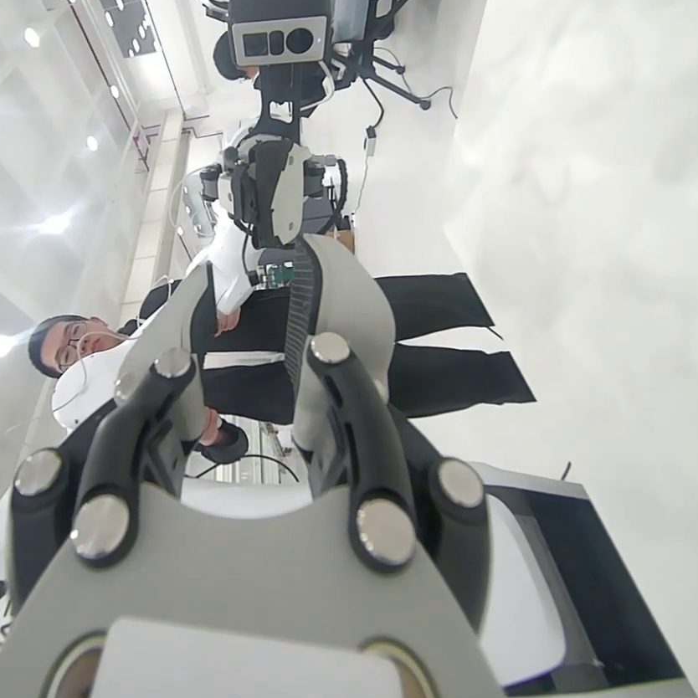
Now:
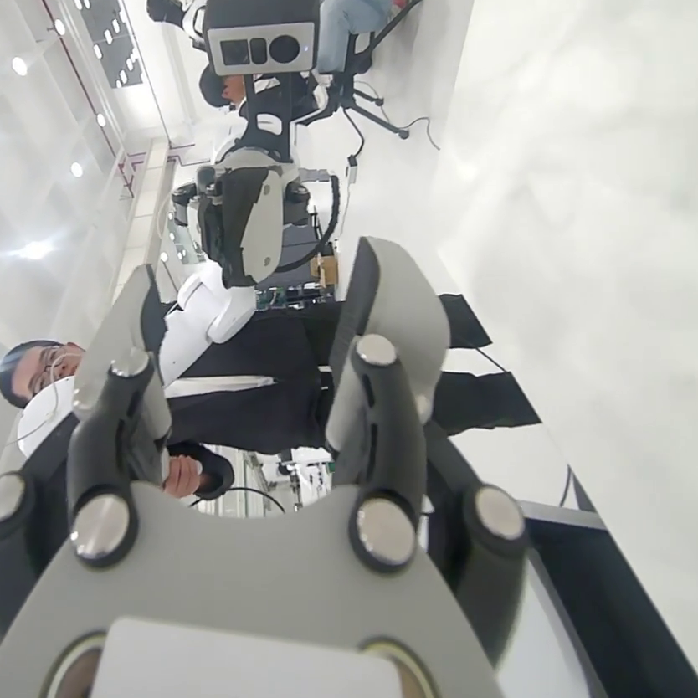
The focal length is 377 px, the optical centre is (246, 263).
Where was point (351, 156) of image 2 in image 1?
[370, 128]
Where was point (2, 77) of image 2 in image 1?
[15, 49]
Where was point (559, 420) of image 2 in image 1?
[554, 398]
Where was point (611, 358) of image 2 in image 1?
[598, 339]
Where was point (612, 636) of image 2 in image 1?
[597, 591]
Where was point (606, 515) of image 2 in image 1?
[587, 480]
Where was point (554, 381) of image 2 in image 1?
[547, 359]
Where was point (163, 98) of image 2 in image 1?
[177, 67]
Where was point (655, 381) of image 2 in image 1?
[636, 361]
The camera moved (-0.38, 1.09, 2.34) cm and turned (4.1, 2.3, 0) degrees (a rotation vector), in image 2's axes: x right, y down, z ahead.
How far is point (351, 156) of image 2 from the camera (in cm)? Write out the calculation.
Match in image 1: (370, 128)
Lens distortion: small
Without the rotation = (370, 128) rotated by (-4.1, -2.3, 0) degrees = (351, 159)
Parallax in y = 159 - 156 = 3 px, too small to triangulate
Depth ~ 338.8 cm
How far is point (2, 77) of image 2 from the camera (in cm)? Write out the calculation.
Match in image 1: (15, 49)
Lens distortion: small
Without the rotation = (15, 49) rotated by (-4.1, -2.3, 0) degrees = (3, 78)
Parallax in x = 3 - 2 = 1 px, too small to triangulate
Depth ~ 414.7 cm
